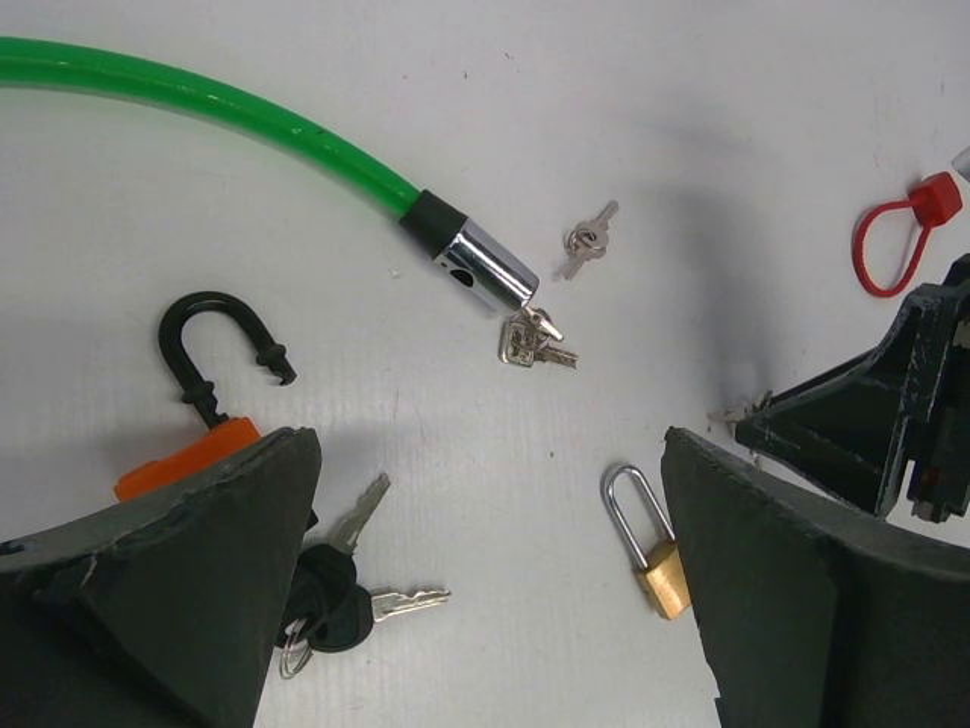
Do we move right or left to line up with the small silver key at <344, 537>?
left
Is the target, the brass padlock at <661, 577>, left or right of where the fingers are?
right
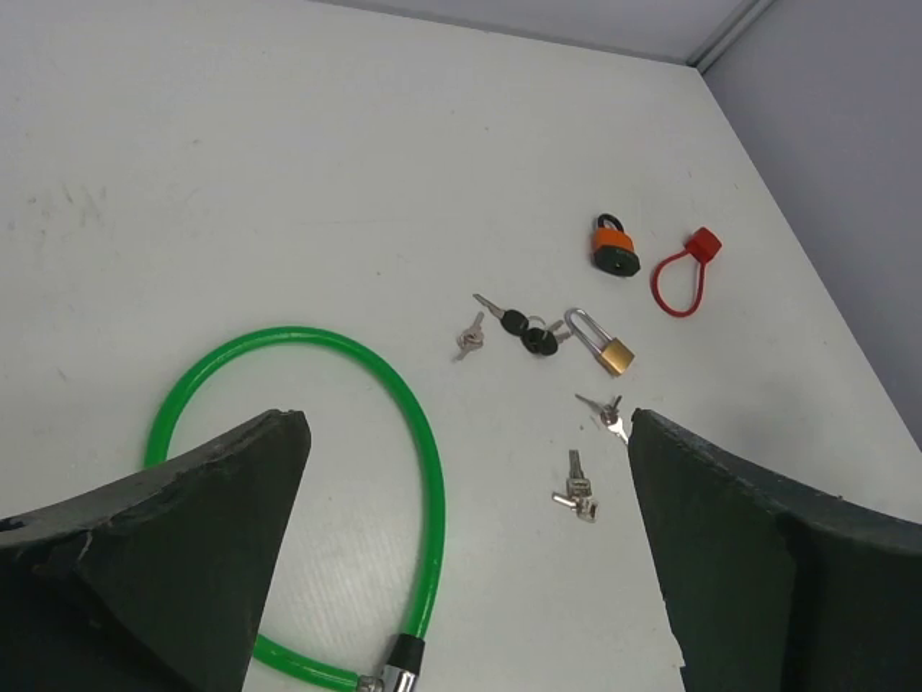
Do we move right or left to line up with the orange padlock at <615, 258>?
right
Is the target, the brass padlock at <612, 353>, left or right of where the fingers are?
right
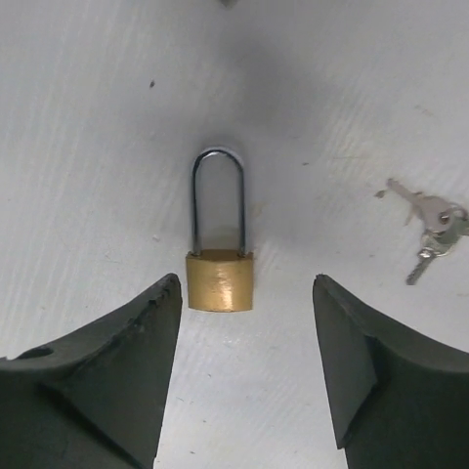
Do we move right or left to line up with the brass padlock at <221, 274>?
left
Is the target, the key at <436, 210>, left or right of where the fingers are?
right
